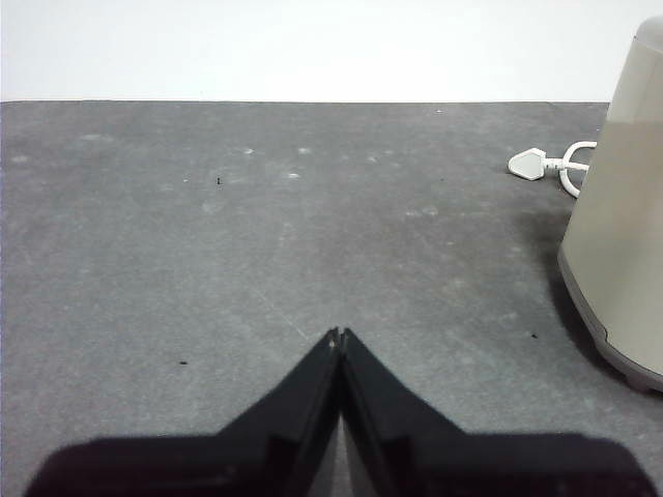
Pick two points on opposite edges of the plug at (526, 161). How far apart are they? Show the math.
Actual size ≈ 3.0 cm
Edges: (526, 150), (526, 178)
Apparent size = 178 - 150 = 28 px
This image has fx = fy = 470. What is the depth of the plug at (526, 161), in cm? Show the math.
Depth = focal length * actual size / apparent size = 470 * 3.0 / 28 = 50.4 cm
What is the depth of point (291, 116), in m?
0.661
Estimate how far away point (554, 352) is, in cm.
29.4
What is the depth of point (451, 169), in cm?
52.8
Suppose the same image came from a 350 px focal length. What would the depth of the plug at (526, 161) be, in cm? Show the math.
Depth = focal length * actual size / apparent size = 350 * 3.0 / 28 = 37.5 cm
